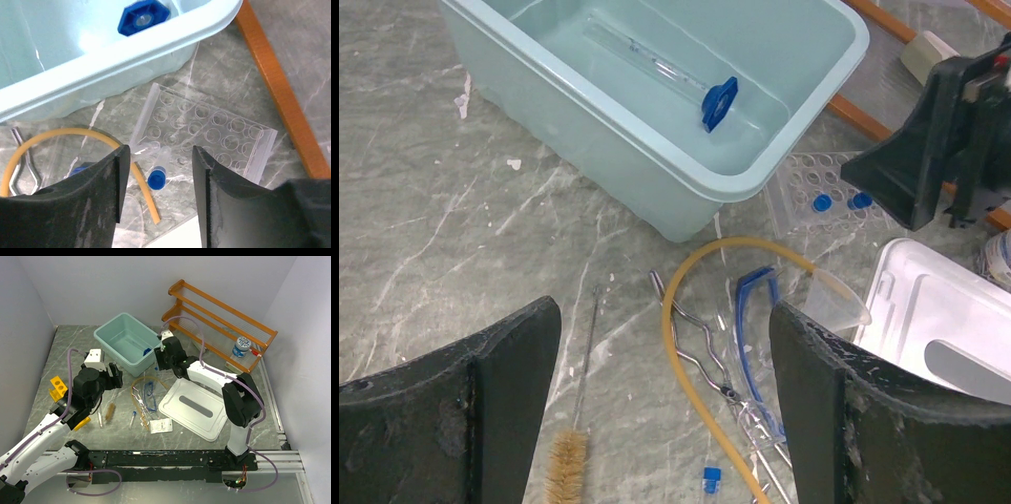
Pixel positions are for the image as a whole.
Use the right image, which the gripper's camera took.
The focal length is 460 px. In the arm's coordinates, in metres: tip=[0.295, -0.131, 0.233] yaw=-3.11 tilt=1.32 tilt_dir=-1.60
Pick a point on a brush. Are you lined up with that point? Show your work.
Brush: at (566, 467)
Where the gripper would land if it went straight down: (608, 394)
Error right in the image ≈ -0.026 m
Error up in the image ≈ -0.051 m
Image right, in the arm's axes = (cos(yaw), sin(yaw)) = (cos(-3.11), sin(-3.11)) = (-1.000, -0.032)
Image up, in the arm's axes = (-sin(yaw), cos(yaw)) = (0.032, -1.000)
Move = error right × image right + error up × image up = -0.026 × (-1.000, -0.032) + (-0.051) × (0.032, -1.000) = (0.024, 0.052) m
Goal = tip + move = (0.295, -0.131) + (0.024, 0.052) = (0.319, -0.079) m
Length of the move = √(0.024² + 0.052²) = 0.057 m
Lined up (within 0.02 m)? 0.057 ≥ 0.02, so no
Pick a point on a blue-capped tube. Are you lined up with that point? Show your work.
Blue-capped tube: at (716, 103)
Where the gripper would land if it went straight down: (608, 394)
Error right in the image ≈ 0.077 m
Error up in the image ≈ 0.260 m
Image right, in the arm's axes = (cos(yaw), sin(yaw)) = (cos(-3.11), sin(-3.11)) = (-1.000, -0.032)
Image up, in the arm's axes = (-sin(yaw), cos(yaw)) = (0.032, -1.000)
Move = error right × image right + error up × image up = 0.077 × (-1.000, -0.032) + 0.260 × (0.032, -1.000) = (-0.069, -0.262) m
Goal = tip + move = (0.295, -0.131) + (-0.069, -0.262) = (0.226, -0.393) m
Length of the move = √((-0.069)² + (-0.262)²) = 0.271 m
Lined up (within 0.02 m)? 0.271 ≥ 0.02, so no
